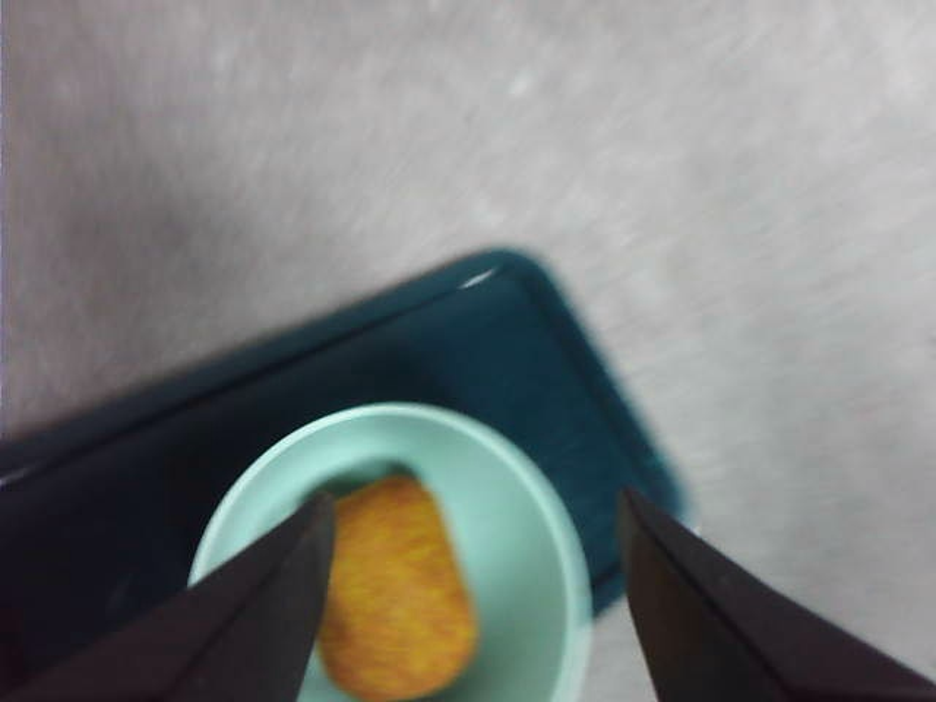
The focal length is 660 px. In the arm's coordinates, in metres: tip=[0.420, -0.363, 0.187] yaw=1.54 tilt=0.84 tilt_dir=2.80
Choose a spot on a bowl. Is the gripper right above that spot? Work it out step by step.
Bowl: at (546, 516)
Where the gripper would land: (374, 576)
Offset right in the picture ≈ 0.056 m
Offset up in the picture ≈ 0.021 m
Picture right, in the arm's axes = (cos(yaw), sin(yaw)) = (cos(1.54), sin(1.54)) = (0.031, 1.000)
Picture up, in the arm's axes = (-sin(yaw), cos(yaw)) = (-1.000, 0.031)
Move = offset right × picture right + offset up × picture up = 0.056 × (0.031, 1.000) + 0.021 × (-1.000, 0.031) = (-0.019, 0.057) m
Target = tip + move = (0.420, -0.363) + (-0.019, 0.057) = (0.401, -0.306) m
Distance to move = √((-0.019)² + 0.057²) = 0.060 m
Lined up (within 0.02 m)? 0.060 ≥ 0.02, so no
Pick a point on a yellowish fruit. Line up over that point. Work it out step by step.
Yellowish fruit: at (395, 585)
Where the gripper would land: (374, 576)
Offset right in the picture ≈ 0.007 m
Offset up in the picture ≈ -0.002 m
Picture right, in the arm's axes = (cos(yaw), sin(yaw)) = (cos(1.54), sin(1.54)) = (0.031, 1.000)
Picture up, in the arm's axes = (-sin(yaw), cos(yaw)) = (-1.000, 0.031)
Move = offset right × picture right + offset up × picture up = 0.007 × (0.031, 1.000) + (-0.002) × (-1.000, 0.031) = (0.002, 0.007) m
Target = tip + move = (0.420, -0.363) + (0.002, 0.007) = (0.422, -0.356) m
Distance to move = √(0.002² + 0.007²) = 0.007 m
Lined up already (within 0.02 m)? 0.007 < 0.02, so yes
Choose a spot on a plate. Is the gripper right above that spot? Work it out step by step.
Plate: at (555, 351)
Where the gripper would land: (374, 576)
Offset right in the picture ≈ 0.085 m
Offset up in the picture ≈ 0.108 m
Picture right, in the arm's axes = (cos(yaw), sin(yaw)) = (cos(1.54), sin(1.54)) = (0.031, 1.000)
Picture up, in the arm's axes = (-sin(yaw), cos(yaw)) = (-1.000, 0.031)
Move = offset right × picture right + offset up × picture up = 0.085 × (0.031, 1.000) + 0.108 × (-1.000, 0.031) = (-0.105, 0.088) m
Target = tip + move = (0.420, -0.363) + (-0.105, 0.088) = (0.315, -0.275) m
Distance to move = √((-0.105)² + 0.088²) = 0.137 m
Lined up (within 0.02 m)? 0.137 ≥ 0.02, so no
